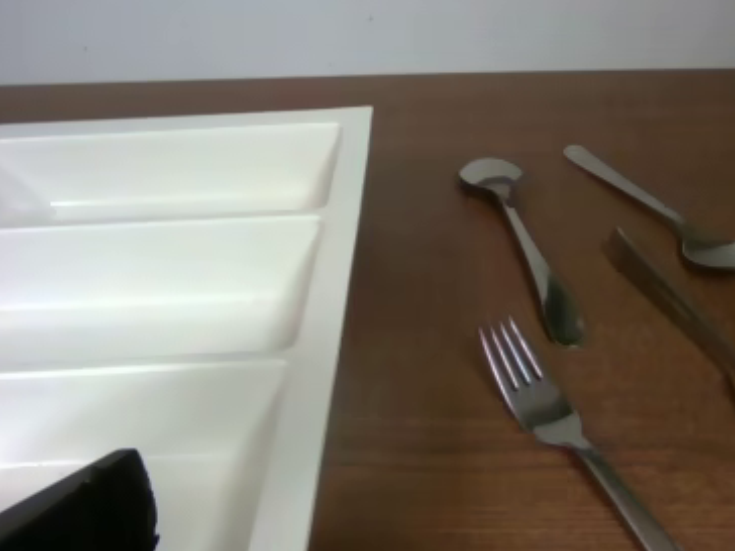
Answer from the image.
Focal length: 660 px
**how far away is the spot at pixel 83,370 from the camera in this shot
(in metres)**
0.281 m

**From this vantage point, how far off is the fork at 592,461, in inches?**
10.4 in

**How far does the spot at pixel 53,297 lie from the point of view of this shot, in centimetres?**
39.3 cm

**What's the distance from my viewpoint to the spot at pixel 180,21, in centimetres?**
59.6 cm

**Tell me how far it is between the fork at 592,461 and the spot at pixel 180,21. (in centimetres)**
51.6 cm

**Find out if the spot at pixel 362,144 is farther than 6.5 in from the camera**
Yes

